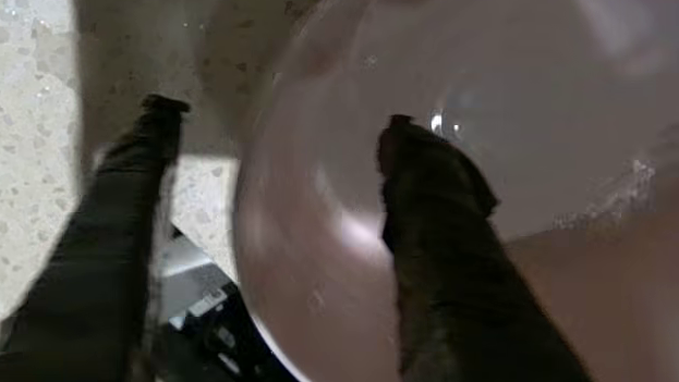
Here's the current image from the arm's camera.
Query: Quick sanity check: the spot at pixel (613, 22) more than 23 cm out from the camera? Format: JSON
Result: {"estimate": false}
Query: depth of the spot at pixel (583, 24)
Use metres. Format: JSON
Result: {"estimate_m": 0.178}
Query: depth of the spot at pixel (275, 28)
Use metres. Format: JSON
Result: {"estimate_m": 0.188}
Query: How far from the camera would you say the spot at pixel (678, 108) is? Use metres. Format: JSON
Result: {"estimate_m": 0.185}
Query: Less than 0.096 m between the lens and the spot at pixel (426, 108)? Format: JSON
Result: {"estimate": false}
